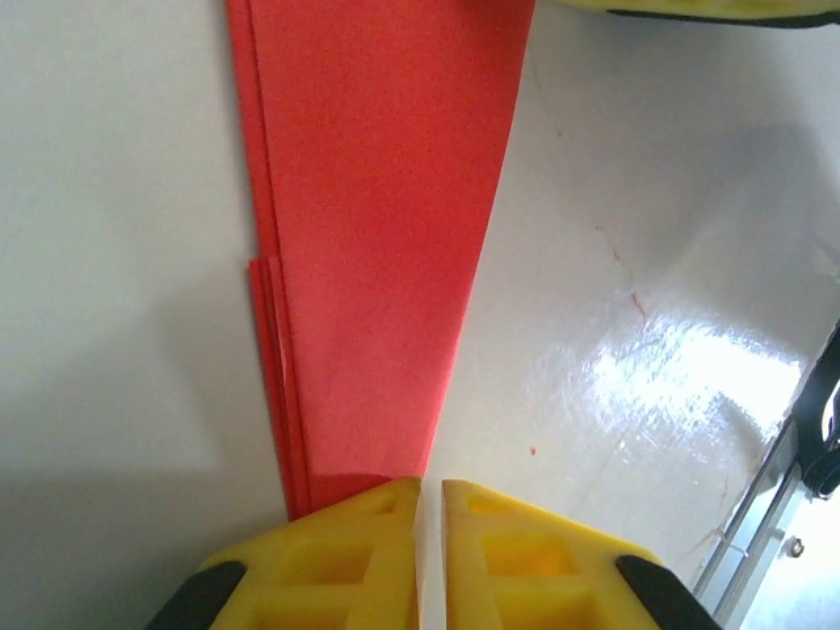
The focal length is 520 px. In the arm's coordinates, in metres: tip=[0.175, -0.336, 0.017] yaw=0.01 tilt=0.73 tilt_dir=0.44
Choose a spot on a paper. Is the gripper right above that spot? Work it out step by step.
Paper: at (382, 197)
Going straight down, the gripper lands at: (418, 499)
Gap right in the picture ≈ -0.007 m
Gap up in the picture ≈ 0.054 m
Picture right, in the arm's axes = (cos(yaw), sin(yaw)) = (cos(0.01), sin(0.01)) = (1.000, 0.010)
Picture up, in the arm's axes = (-sin(yaw), cos(yaw)) = (-0.010, 1.000)
Move = gap right × picture right + gap up × picture up = -0.007 × (1.000, 0.010) + 0.054 × (-0.010, 1.000) = (-0.008, 0.054) m
Target = tip + move = (0.175, -0.336) + (-0.008, 0.054) = (0.167, -0.282) m
Distance to move = √((-0.008)² + 0.054²) = 0.055 m
Lined up (within 0.02 m)? 0.055 ≥ 0.02, so no
